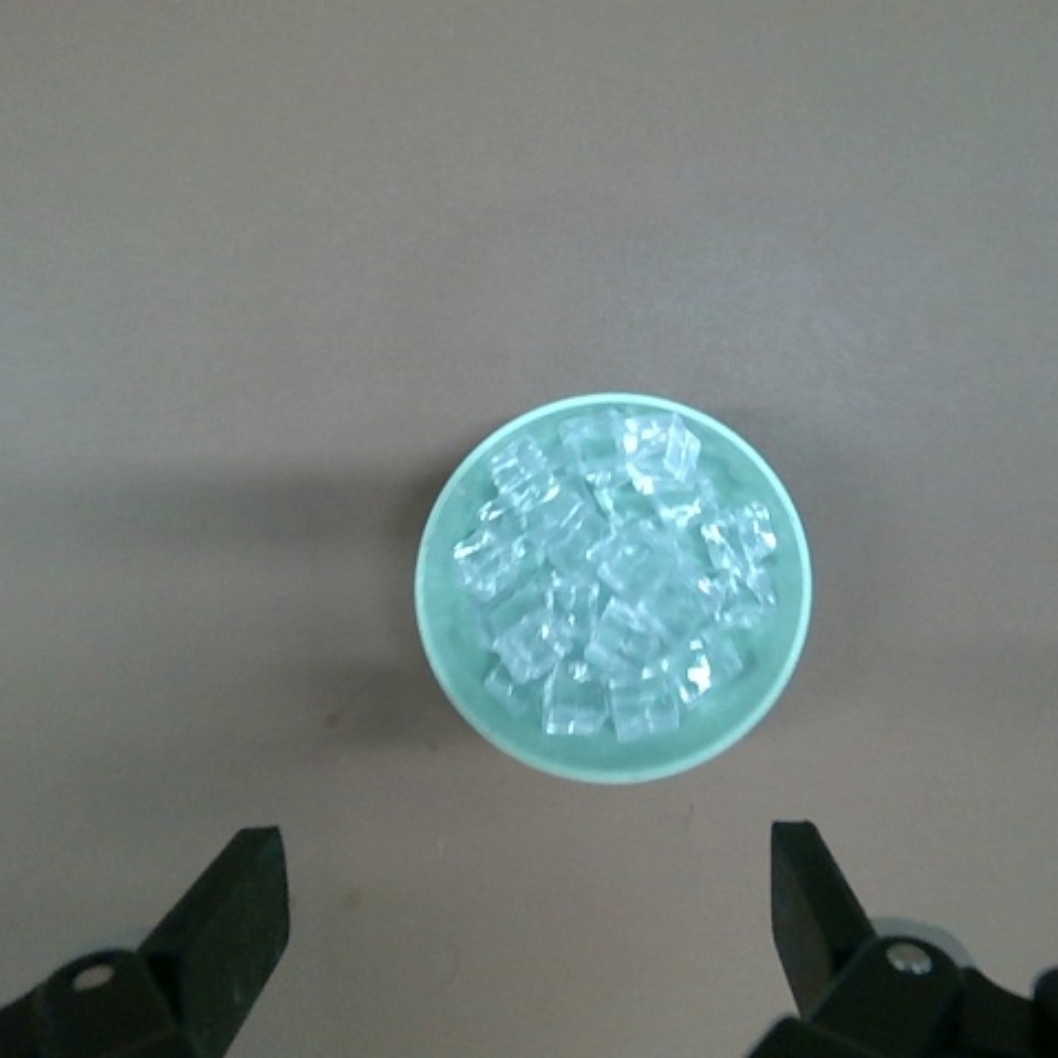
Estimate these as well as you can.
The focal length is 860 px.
Q1. Would a photo of the ice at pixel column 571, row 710 taken from the same distance as one of the pale green bowl at pixel column 735, row 706 show it larger?
[A] no [B] yes
A1. [A] no

Q2. Would lifting the pale green bowl at pixel column 735, row 706 straight up in the picture leave it on the left side of the image?
[A] yes [B] no
A2. [B] no

Q3. If the camera can't move and both are equally far away, which of the ice or the pale green bowl at pixel column 735, row 706 would need a more wide-angle setting to fill the picture?
[A] the pale green bowl [B] the ice
A3. [A] the pale green bowl

